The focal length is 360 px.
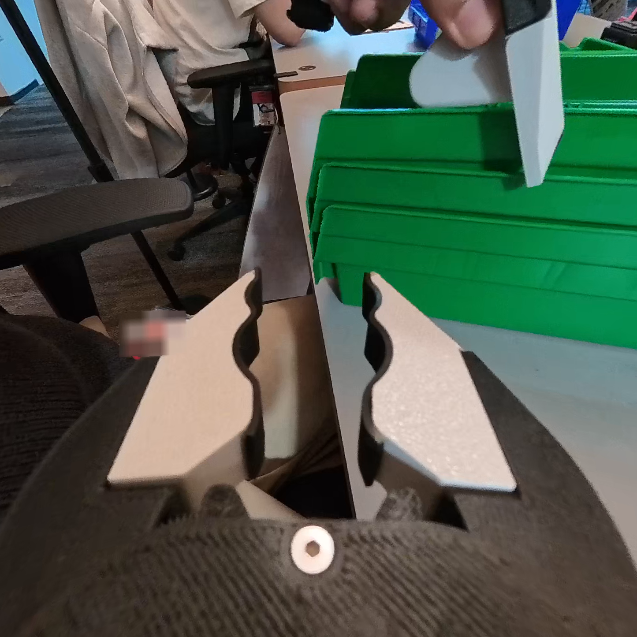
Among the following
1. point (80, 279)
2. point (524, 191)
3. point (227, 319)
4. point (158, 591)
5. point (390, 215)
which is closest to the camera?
point (158, 591)

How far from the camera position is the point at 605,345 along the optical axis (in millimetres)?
253

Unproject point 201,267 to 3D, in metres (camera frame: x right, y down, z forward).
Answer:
(-0.487, -0.220, 1.458)

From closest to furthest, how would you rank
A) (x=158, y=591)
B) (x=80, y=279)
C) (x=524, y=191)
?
(x=158, y=591) → (x=524, y=191) → (x=80, y=279)

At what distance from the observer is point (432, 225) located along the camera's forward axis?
0.200m

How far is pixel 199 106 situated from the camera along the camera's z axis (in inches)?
38.07

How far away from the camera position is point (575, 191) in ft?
0.551

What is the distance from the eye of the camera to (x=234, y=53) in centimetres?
90.1

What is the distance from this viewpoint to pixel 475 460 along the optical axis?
0.221 ft

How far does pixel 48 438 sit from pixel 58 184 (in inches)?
94.79

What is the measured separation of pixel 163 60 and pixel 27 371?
0.947 m

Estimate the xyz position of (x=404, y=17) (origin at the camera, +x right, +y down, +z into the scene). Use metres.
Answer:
(0.233, -0.817, 0.925)

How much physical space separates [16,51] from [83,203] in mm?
4498

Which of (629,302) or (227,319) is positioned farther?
(629,302)

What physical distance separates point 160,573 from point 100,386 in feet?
0.876

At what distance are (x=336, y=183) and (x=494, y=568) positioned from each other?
0.184m

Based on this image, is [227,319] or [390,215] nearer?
[227,319]

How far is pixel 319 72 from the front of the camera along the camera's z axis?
678mm

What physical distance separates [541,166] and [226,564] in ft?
0.600

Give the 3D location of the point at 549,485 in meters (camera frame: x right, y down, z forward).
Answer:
(0.040, 0.029, 0.064)

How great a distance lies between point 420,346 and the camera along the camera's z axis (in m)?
0.094

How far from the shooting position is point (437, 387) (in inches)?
3.24

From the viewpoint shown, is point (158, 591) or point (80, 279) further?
point (80, 279)
